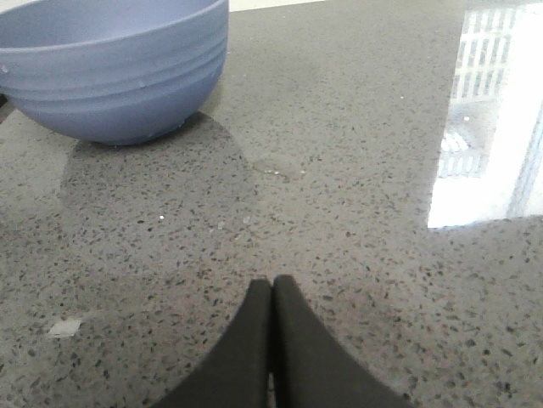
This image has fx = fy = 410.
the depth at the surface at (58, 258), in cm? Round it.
19 cm
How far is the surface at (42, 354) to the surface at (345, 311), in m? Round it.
0.11 m
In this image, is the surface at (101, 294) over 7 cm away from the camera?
yes
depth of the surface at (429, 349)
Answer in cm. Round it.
14 cm
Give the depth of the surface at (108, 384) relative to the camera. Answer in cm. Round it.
14 cm
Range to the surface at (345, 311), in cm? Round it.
15 cm
